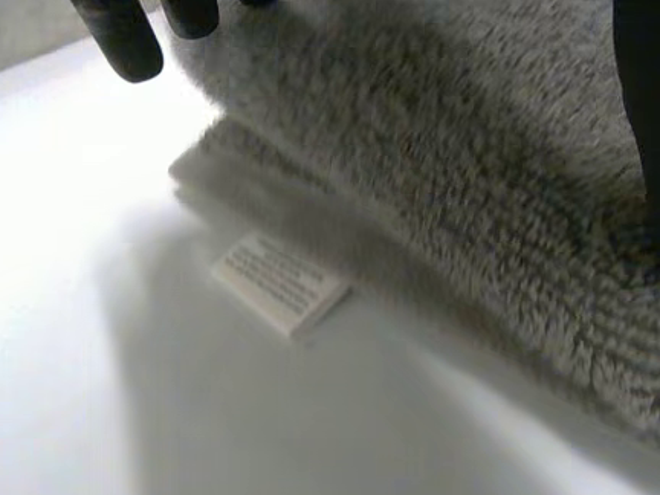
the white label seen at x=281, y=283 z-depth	14 inches
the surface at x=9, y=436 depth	13 inches
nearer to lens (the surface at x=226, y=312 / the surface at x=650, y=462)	the surface at x=650, y=462
